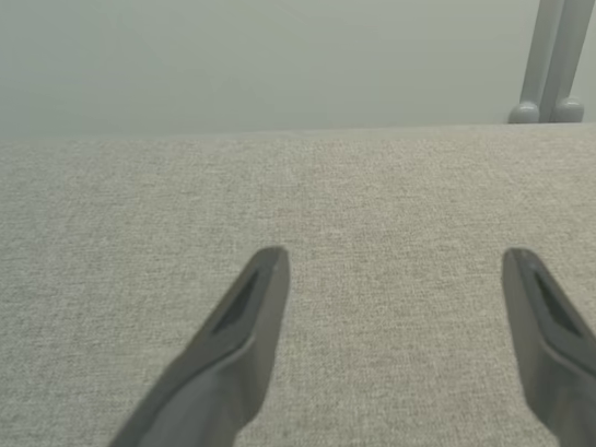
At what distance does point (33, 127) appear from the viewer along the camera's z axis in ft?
2.139

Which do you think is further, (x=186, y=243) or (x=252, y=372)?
(x=186, y=243)

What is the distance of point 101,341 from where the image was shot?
7.94 inches

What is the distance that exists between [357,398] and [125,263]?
119mm

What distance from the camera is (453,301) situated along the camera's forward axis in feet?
0.657

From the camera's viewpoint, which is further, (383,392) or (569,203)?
(569,203)

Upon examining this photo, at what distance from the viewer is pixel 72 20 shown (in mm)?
584

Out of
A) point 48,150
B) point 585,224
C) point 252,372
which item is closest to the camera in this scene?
point 252,372

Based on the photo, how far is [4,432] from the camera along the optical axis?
0.176 m

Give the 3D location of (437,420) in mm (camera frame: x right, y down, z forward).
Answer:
(44, 62, 161)

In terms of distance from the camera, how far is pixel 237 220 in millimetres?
255

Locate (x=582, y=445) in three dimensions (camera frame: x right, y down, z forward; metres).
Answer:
(0.038, 0.030, 0.066)

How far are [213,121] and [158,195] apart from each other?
381 mm

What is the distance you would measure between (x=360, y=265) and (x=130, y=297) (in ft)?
0.301

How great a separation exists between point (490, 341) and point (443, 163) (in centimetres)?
13.6

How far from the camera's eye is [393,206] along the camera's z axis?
0.841 feet

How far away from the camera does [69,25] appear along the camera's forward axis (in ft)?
1.927

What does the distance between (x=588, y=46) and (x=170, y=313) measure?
619 millimetres

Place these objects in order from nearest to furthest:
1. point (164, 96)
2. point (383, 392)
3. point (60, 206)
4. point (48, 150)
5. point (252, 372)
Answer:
point (252, 372) → point (383, 392) → point (60, 206) → point (48, 150) → point (164, 96)

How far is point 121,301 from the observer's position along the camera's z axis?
217mm

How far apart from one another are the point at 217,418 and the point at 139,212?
0.206 m

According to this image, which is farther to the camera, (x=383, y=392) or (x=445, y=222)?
(x=445, y=222)

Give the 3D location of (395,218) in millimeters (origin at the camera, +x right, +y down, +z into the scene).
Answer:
(46, -3, 246)
